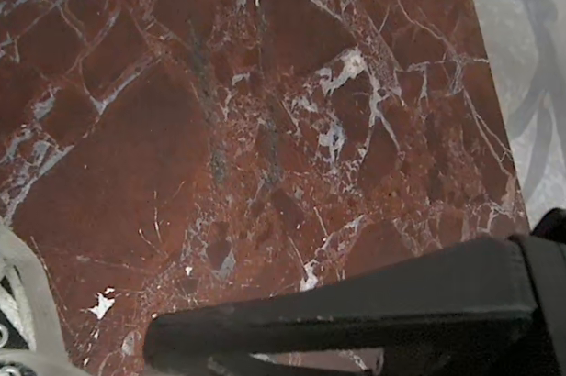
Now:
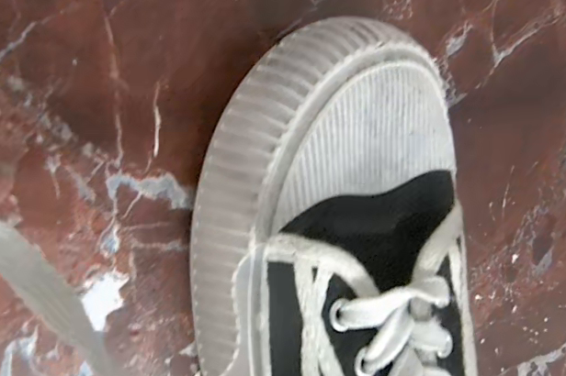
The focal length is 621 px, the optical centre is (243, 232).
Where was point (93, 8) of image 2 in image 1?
out of view
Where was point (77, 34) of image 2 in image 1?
out of view
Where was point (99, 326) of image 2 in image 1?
out of view
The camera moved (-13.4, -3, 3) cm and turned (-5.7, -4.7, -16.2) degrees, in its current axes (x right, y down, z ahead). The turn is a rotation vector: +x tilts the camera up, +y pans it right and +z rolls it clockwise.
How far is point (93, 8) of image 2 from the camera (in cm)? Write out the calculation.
Same point in image 1: out of view, so can't triangulate
Depth ≈ 17.4 cm
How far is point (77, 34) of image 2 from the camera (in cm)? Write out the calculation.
Same point in image 1: out of view, so can't triangulate
Depth ≈ 17.3 cm
